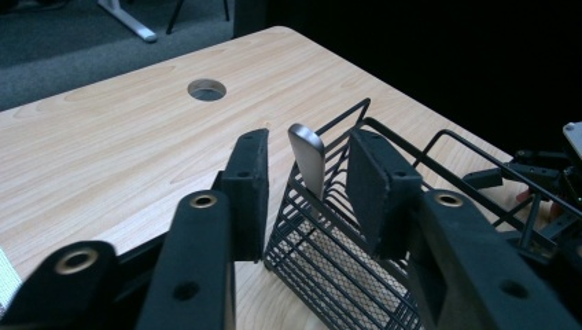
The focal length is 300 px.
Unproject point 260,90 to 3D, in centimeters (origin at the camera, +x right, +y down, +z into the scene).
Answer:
(-4.1, -10.3, 41.2)

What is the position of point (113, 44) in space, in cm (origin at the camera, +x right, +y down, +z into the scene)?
(-90.9, -61.7, 151.9)

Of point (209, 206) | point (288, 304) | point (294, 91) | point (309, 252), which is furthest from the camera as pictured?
point (294, 91)

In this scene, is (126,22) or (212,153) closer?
(212,153)

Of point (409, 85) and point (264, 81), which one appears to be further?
point (409, 85)

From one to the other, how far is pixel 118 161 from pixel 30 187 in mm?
70

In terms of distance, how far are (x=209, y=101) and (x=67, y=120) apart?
5.99 inches

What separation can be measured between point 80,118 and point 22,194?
3.93 inches

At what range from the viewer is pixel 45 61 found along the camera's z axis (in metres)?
1.343

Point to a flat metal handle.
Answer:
(306, 158)

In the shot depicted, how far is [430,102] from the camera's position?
3.495 feet

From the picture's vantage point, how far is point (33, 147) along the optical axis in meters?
0.282

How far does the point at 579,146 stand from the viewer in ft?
0.828

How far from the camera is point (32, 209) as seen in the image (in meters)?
0.243

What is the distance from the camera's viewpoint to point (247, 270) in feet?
0.804

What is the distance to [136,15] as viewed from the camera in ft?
5.721

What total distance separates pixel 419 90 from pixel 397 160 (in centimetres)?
111.3

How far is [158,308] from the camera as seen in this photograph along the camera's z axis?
0.154 ft
